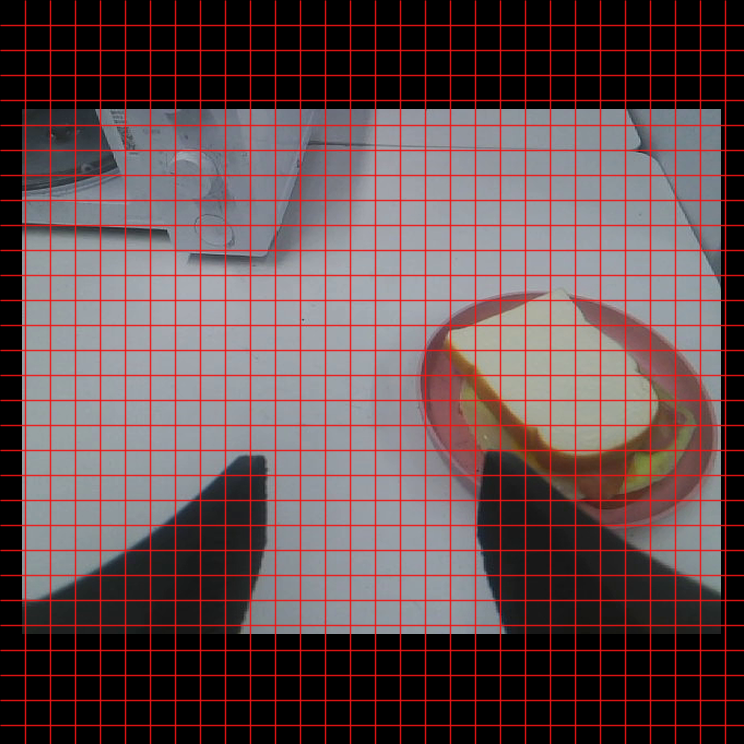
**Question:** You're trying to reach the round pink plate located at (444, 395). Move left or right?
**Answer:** Relative to my fingers, the round pink plate located at (444, 395) is on my right.

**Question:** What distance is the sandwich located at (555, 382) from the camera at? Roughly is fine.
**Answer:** The image puts the sandwich located at (555, 382) at a depth of 36 centimetres.

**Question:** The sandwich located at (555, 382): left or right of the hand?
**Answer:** To grasp the sandwich located at (555, 382), the jaws have to slide right.

